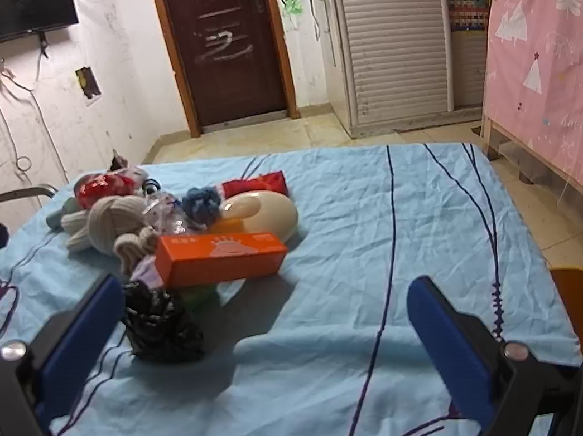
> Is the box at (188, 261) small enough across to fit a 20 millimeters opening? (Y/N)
N
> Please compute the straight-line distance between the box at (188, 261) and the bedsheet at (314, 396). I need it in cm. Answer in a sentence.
The distance from the box at (188, 261) to the bedsheet at (314, 396) is 10.8 centimeters.
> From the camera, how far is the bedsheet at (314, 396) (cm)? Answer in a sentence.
Along the camera's viewing axis, the bedsheet at (314, 396) is 15.7 centimeters out.
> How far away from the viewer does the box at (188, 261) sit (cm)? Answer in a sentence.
From the viewpoint of this photo, the box at (188, 261) is 19.9 centimeters away.
